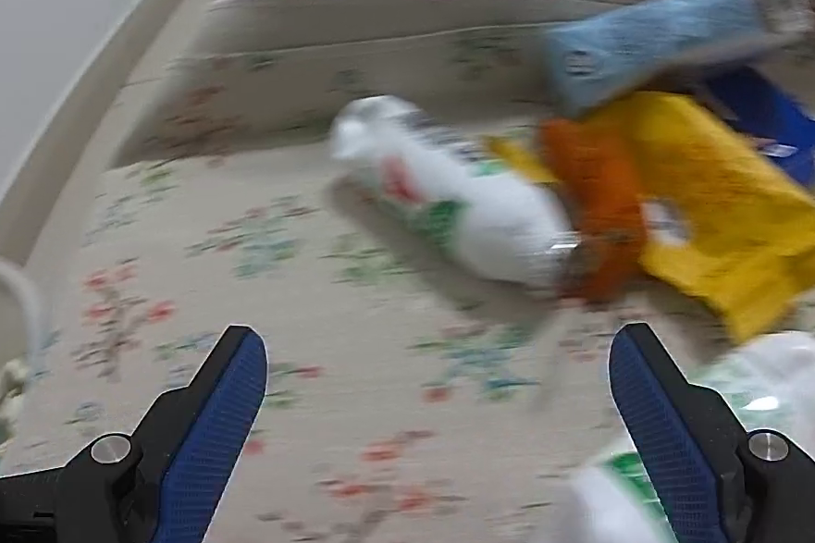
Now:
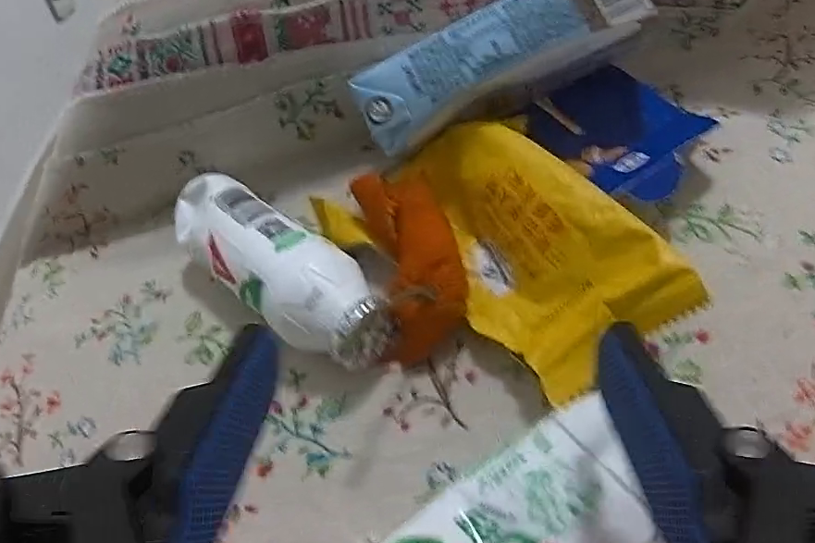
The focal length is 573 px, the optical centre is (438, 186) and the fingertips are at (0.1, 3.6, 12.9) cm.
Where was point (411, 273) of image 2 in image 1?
[605, 216]
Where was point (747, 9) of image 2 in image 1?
out of view
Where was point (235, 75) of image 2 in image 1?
[419, 4]
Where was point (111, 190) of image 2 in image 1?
[250, 98]
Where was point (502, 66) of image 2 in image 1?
[694, 46]
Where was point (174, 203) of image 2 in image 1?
[330, 120]
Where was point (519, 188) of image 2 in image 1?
[702, 154]
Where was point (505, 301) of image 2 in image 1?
[679, 252]
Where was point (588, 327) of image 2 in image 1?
[765, 279]
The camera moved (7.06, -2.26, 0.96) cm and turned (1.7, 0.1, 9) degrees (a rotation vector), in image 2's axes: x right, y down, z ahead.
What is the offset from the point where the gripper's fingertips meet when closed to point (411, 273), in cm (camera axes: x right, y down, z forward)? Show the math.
In image 1: (605, 216)
Lens distortion: small
Corrected for the turn = (605, 216) rotated by (-1.7, -0.1, -9) degrees = (608, 207)
Shift in x = 608 - 411 = 197 px
Pixels from centre = 608 - 438 = 170 px
Depth = (focal length * move right - pixels from centre * move ahead) / shift = (573 * 7.06 - 170 * 0.96) / 197 = (4045.38 - 163.2) / 197 = 3882.18 / 197 = 19.7 cm
Right of the camera = (x - centre x) * depth / focal length = (411 - 438) * 19.7 / 573 = -0.9 cm
Down from the camera = (y - centre y) * depth / focal length = (273 - 186) * 19.7 / 573 = 3.0 cm
From the fingertips = (right, down, depth) - fingertips = (-0.9, 3.0, 19.7) - (0.1, 3.6, 12.9) = (-1.0, -0.6, 6.8) cm
Between the fingers? no
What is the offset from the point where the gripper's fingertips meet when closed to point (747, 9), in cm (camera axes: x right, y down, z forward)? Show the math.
In image 1: out of view, so can't triangulate
Depth by eye ≈ 26.0 cm
Right of the camera ≈ 16.3 cm
Down from the camera ≈ -9.3 cm
From the fingertips = (right, down, depth) - fingertips = (16.3, -9.3, 26.0) - (0.1, 3.6, 12.9) = (16.2, -12.9, 13.1) cm
Between the fingers? no
